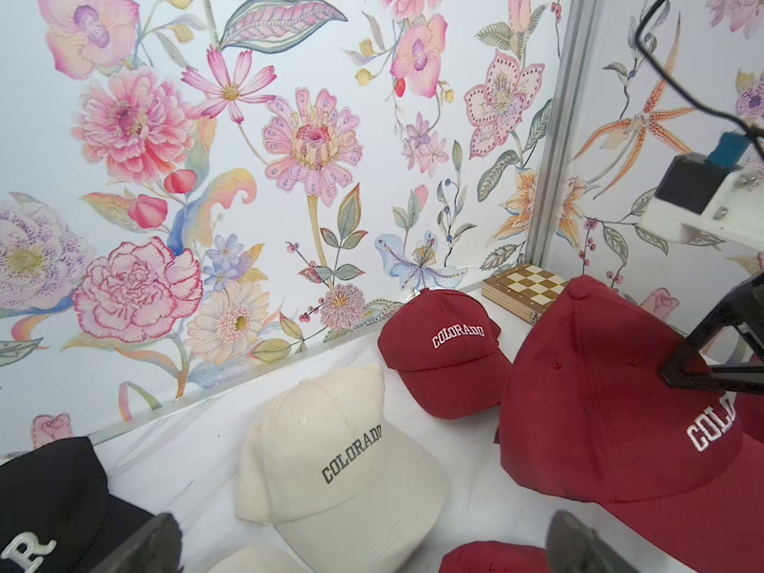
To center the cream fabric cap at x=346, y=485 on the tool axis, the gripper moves 2.0cm left and 22.8cm down.
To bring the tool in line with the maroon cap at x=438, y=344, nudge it right.
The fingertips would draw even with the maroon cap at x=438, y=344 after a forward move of 39.4cm.
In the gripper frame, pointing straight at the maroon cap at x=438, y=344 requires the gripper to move down.
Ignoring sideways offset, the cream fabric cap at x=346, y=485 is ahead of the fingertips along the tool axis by 21.3cm.
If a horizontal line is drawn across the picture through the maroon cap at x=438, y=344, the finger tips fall below it.
